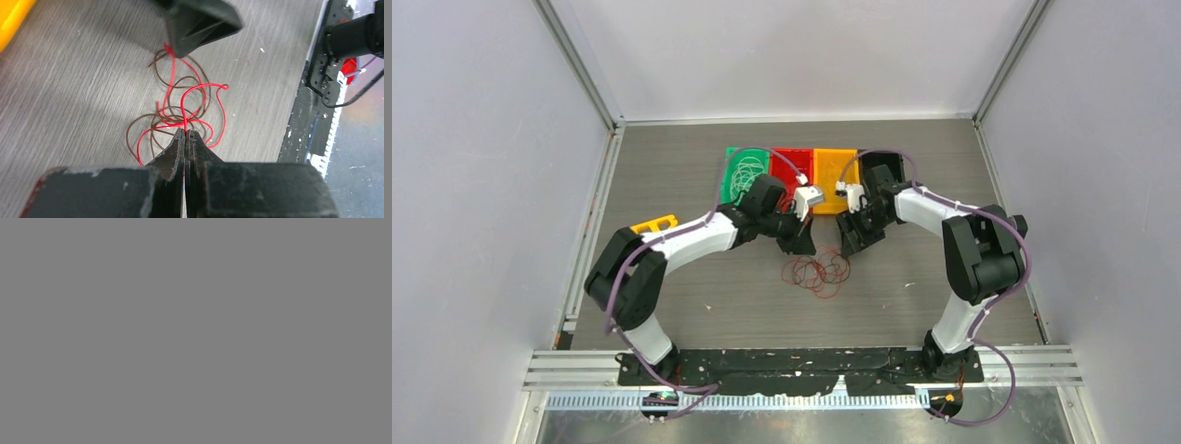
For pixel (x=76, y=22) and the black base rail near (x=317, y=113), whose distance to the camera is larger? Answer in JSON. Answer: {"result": "black base rail near (x=317, y=113)"}
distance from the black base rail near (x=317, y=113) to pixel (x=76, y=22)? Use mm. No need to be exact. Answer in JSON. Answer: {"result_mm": 387}
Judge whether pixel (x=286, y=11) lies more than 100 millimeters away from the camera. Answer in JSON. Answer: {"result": true}
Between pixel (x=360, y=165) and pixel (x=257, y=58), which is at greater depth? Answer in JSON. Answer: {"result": "pixel (x=360, y=165)"}
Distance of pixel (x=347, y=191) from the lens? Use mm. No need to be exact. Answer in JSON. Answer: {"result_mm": 388}
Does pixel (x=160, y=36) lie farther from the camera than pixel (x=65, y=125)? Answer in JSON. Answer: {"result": true}
